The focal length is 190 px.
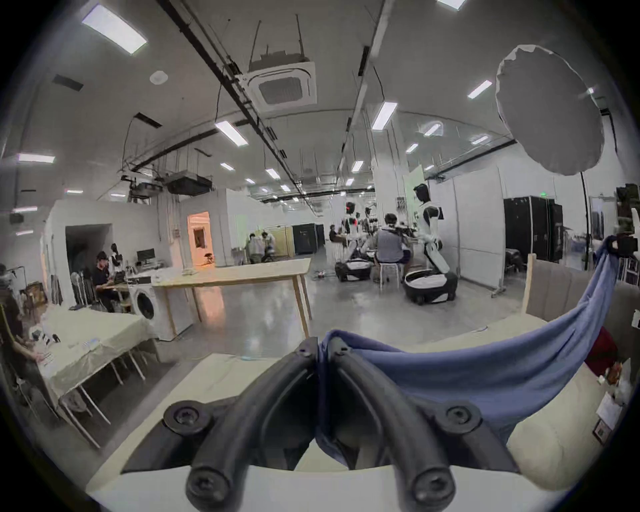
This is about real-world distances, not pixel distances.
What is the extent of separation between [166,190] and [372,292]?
7.820 m

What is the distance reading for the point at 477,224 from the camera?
2228 mm

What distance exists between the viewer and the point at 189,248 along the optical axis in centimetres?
645.8

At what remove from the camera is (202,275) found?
184.7 cm

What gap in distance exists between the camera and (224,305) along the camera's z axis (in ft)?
10.039

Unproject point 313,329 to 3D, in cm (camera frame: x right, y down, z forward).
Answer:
(-8.1, 82.0, 203.2)

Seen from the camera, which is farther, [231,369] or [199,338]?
[199,338]

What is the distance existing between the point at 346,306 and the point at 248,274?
1443 millimetres

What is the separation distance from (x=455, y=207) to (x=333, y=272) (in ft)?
9.655

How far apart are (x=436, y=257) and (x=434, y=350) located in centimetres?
177.7

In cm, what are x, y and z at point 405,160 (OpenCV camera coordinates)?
(266.4, -303.9, 508.7)

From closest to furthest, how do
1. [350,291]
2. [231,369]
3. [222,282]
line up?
[231,369] < [222,282] < [350,291]

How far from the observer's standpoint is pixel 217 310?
283.0 cm

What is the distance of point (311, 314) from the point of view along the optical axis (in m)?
2.447

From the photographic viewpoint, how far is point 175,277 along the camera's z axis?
5.957 ft

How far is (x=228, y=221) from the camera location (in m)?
6.219

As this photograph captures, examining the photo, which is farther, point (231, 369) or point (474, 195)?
point (474, 195)

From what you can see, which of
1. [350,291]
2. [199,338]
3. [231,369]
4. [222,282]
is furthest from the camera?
[350,291]

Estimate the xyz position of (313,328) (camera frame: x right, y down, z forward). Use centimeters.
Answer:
(-7.4, 81.7, 204.6)

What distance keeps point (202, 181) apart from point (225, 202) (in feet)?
3.858

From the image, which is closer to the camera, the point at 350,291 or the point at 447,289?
the point at 447,289

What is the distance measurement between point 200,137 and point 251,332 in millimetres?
4396

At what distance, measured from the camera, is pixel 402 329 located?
5.715ft
